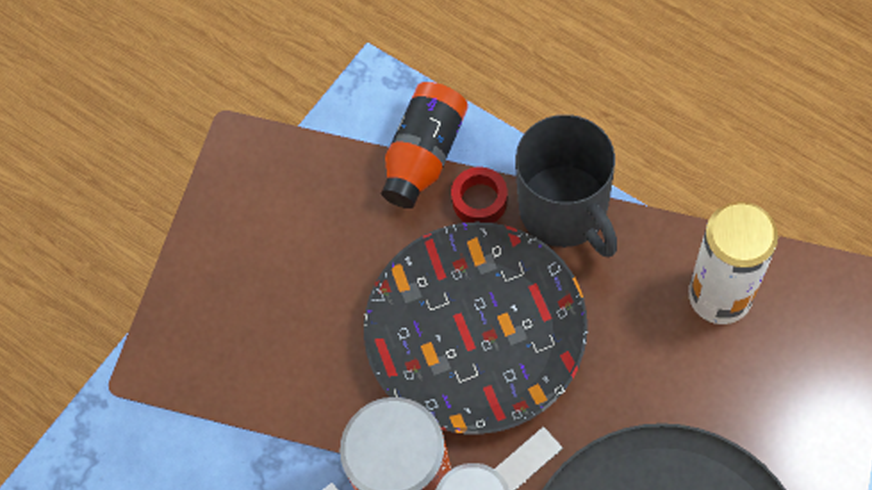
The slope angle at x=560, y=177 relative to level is 1 deg.
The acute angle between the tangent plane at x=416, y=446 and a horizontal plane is 0 deg.
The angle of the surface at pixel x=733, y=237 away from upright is 90 deg.
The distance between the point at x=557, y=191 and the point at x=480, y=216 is 7cm.
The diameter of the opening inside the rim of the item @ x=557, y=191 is 8cm.
